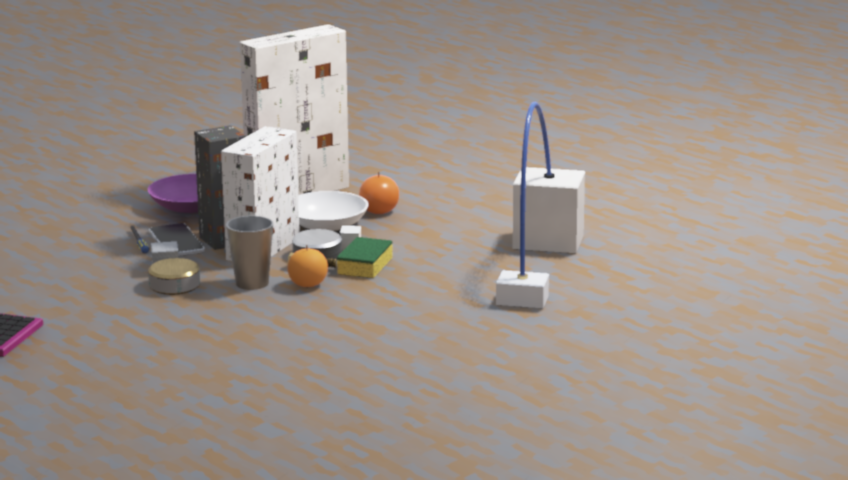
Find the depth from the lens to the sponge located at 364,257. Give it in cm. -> 349 centimetres
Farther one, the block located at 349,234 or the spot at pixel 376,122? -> The spot at pixel 376,122
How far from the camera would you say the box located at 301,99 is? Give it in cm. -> 380 centimetres
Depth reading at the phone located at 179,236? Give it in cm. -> 366 centimetres
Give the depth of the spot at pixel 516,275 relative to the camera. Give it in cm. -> 338 centimetres
